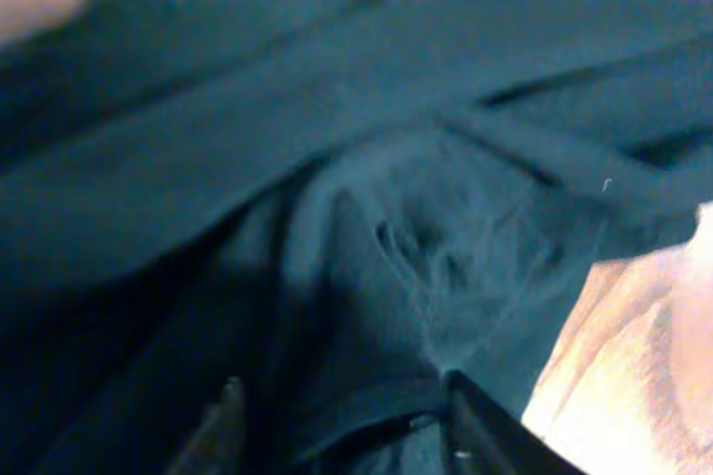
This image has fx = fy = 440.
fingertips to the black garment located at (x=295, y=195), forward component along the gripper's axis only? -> 2.9 cm
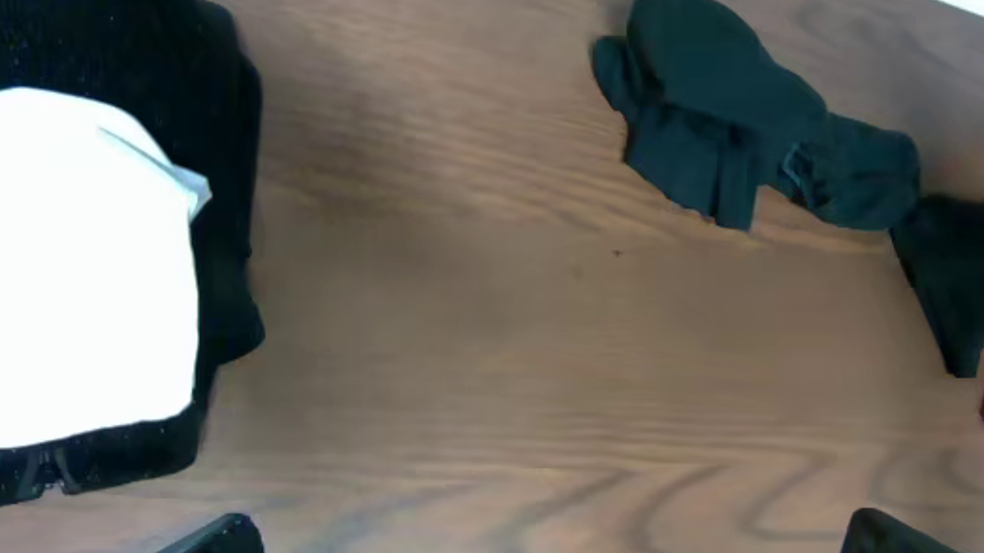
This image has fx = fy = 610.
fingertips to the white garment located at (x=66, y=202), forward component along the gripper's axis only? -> 16.9 cm
